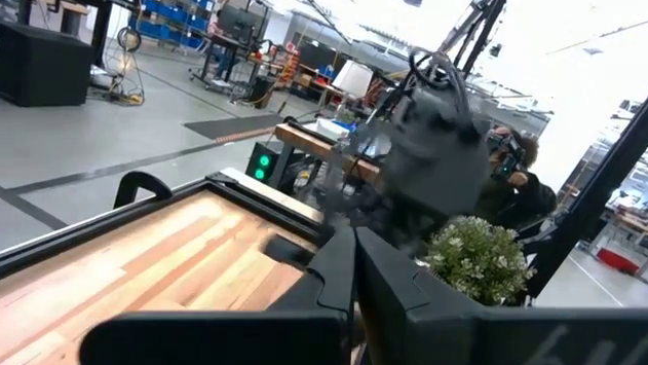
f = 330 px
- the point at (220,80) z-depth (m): 5.60
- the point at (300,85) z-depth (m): 5.33
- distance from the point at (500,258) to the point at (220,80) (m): 5.76
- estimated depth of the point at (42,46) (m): 2.62
